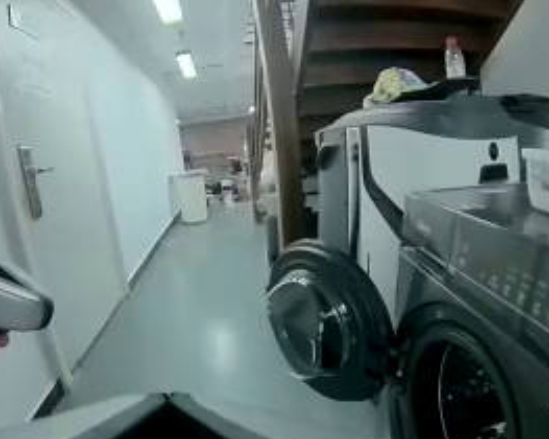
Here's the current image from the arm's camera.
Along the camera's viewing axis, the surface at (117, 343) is 153.1 cm out.
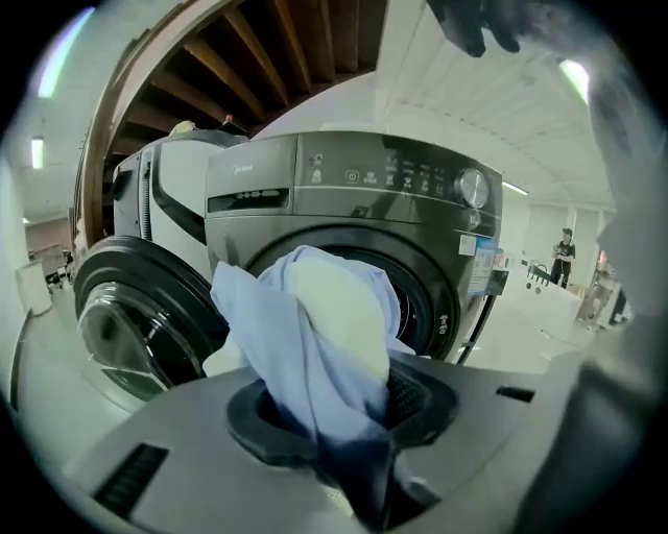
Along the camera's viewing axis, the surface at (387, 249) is 23.8 cm out.
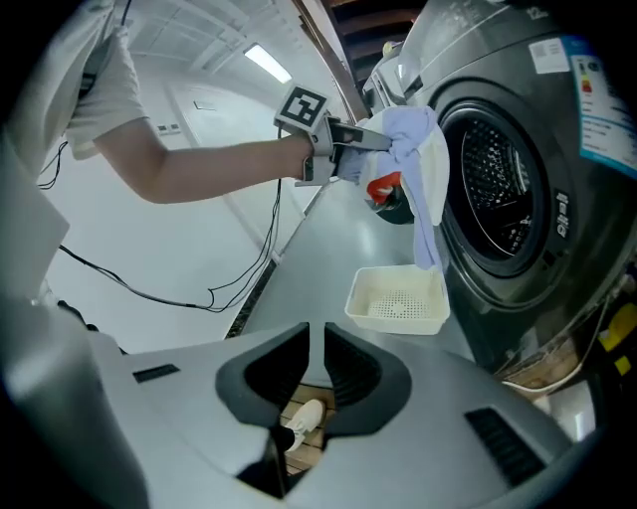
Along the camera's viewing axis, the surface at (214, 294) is 81.2 cm out.
